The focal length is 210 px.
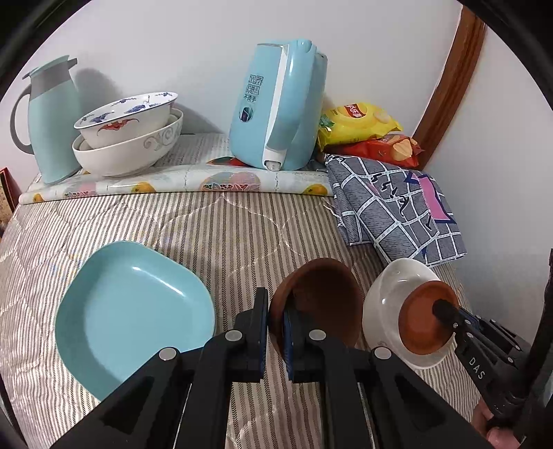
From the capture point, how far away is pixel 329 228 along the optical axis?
11.15 inches

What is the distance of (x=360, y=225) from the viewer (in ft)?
0.869

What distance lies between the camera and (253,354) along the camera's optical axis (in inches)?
2.77

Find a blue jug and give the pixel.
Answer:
(48, 117)

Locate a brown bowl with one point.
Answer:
(321,300)

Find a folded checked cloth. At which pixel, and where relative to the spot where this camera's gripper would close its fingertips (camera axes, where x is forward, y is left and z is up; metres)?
(397, 203), offset (0.152, -0.192, 0.090)

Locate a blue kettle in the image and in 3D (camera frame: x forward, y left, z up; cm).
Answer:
[280, 107], at (19.5, -0.7, 14.1)

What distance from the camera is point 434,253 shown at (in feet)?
0.932

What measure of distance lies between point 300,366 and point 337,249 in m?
0.214

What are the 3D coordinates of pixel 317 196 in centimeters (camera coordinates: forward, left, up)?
(31.7, -6.8, 6.7)

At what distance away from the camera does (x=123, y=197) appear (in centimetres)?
24.6

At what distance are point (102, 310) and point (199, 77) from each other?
0.400m

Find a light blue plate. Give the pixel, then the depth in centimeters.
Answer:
[133,311], 15.7 centimeters

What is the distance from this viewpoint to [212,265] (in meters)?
0.218

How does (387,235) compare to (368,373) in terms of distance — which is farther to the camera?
(387,235)

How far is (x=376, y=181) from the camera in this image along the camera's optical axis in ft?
0.918

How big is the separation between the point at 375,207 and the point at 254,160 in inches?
7.24

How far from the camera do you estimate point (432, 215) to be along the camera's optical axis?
11.41 inches

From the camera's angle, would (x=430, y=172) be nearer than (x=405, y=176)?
No

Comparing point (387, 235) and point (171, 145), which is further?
point (171, 145)

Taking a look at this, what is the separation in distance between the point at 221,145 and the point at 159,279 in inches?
11.05

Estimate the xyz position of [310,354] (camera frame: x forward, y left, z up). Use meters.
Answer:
(0.071, -0.014, -0.043)
